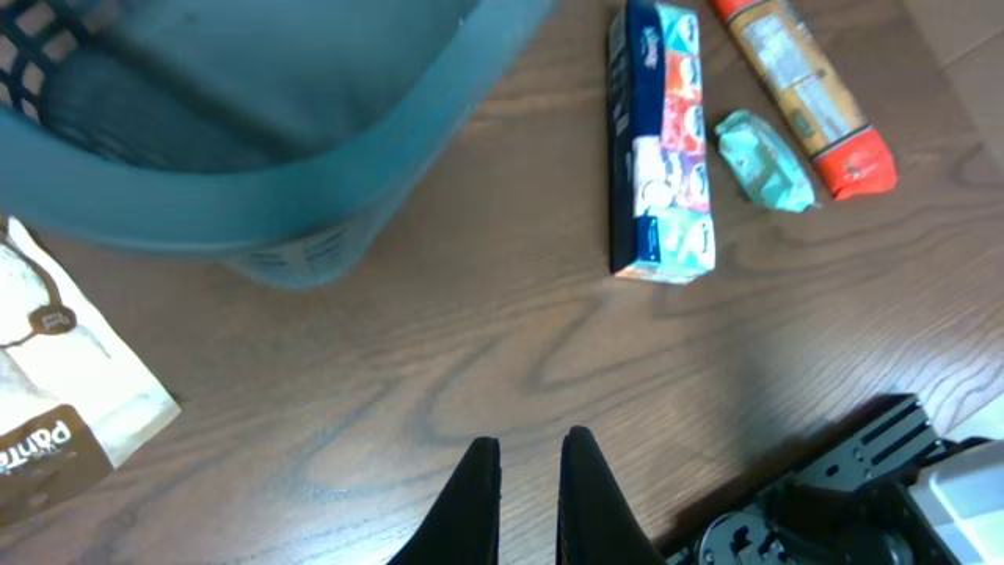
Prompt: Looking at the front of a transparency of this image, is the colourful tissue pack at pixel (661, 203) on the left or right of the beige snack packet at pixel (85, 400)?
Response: Right

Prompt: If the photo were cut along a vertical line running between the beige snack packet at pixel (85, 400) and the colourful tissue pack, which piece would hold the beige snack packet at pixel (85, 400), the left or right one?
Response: Left

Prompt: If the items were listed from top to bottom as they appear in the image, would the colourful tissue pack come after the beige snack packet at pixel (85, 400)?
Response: No

